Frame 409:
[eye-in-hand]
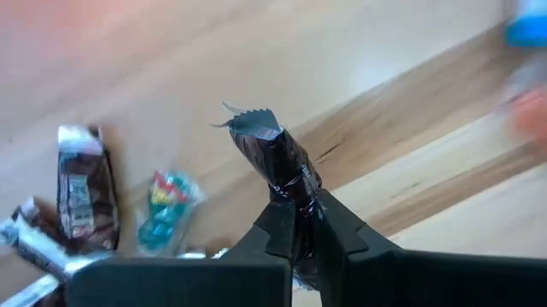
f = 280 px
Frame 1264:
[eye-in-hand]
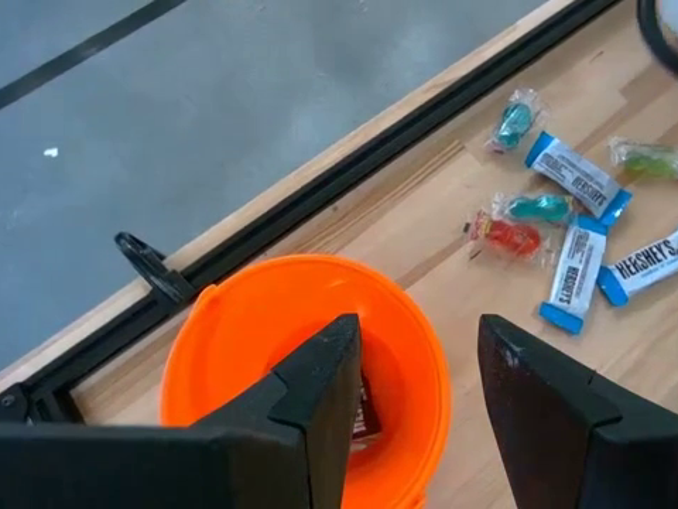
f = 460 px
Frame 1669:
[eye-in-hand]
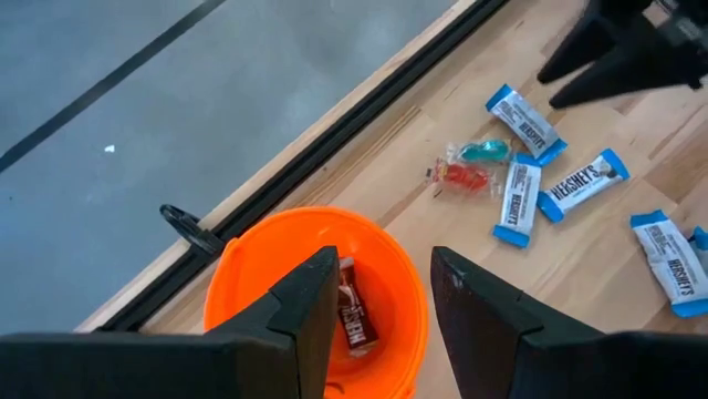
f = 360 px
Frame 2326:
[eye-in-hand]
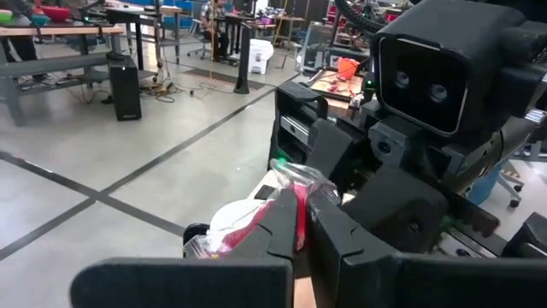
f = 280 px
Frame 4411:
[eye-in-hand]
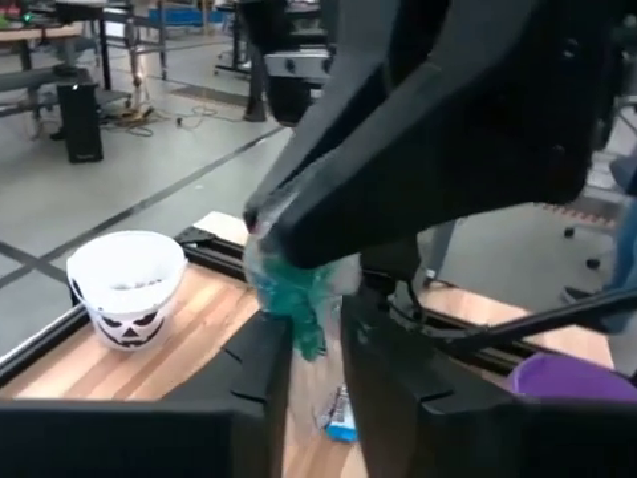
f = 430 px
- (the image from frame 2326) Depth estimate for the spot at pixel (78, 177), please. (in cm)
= 203.8
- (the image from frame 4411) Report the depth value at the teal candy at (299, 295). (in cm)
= 9.3
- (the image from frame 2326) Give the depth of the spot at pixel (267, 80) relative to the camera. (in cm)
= 507.3
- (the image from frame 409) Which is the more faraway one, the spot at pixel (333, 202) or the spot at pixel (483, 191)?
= spot at pixel (483, 191)
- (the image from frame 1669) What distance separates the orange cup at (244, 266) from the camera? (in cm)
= 26.5
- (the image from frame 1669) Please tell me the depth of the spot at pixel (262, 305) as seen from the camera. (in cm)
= 6.9
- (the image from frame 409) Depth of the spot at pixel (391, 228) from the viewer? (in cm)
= 17.1
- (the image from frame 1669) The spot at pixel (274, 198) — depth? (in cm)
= 37.5
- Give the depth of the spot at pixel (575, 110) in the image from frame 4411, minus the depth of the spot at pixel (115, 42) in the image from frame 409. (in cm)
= -4.3
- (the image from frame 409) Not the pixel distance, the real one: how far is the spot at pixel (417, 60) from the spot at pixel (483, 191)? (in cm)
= 9.2
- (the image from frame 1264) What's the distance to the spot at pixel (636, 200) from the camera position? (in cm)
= 35.8
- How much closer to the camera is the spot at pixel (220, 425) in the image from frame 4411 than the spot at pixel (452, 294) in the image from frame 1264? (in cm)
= 31.9
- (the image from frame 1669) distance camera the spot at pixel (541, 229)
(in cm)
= 34.6
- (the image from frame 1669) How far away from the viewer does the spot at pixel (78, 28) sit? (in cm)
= 166.9
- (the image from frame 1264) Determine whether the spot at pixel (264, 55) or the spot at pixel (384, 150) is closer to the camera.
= spot at pixel (384, 150)
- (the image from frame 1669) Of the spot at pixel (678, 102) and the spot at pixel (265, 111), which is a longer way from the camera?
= spot at pixel (265, 111)
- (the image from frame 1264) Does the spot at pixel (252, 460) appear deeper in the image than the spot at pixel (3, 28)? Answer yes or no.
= No.
